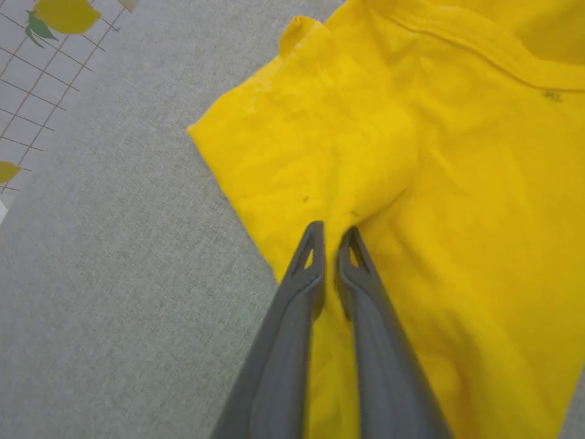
Query: How far away from the viewer does the garment at (x=480, y=243) sit?
Result: 10.7 centimeters.
Query: which is deeper point (x=297, y=70) or point (x=4, y=356)
Result: Point (x=4, y=356).
Query: Need the farther of point (x=114, y=132) and point (x=295, y=76) from the camera.
Result: Point (x=114, y=132).
Query: Give me the depth of point (x=218, y=228).
Result: 15.0 centimeters.
